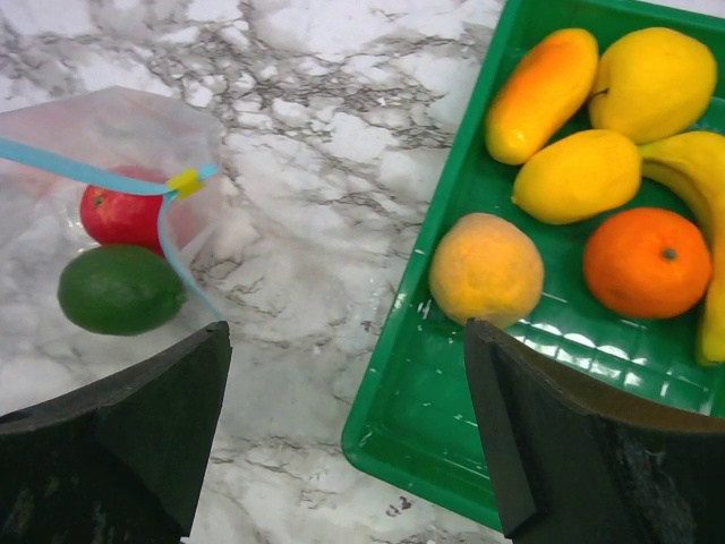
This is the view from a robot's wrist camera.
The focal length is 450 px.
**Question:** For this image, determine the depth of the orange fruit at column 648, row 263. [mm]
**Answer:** Approximately 272 millimetres

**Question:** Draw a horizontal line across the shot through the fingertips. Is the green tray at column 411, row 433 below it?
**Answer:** Yes

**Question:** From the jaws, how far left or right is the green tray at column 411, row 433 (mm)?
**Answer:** Right by 41 millimetres

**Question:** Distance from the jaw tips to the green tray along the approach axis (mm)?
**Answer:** Approximately 44 millimetres

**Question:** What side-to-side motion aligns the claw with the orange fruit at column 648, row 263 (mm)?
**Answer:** Right by 181 millimetres

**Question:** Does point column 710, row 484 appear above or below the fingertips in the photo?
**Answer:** Below

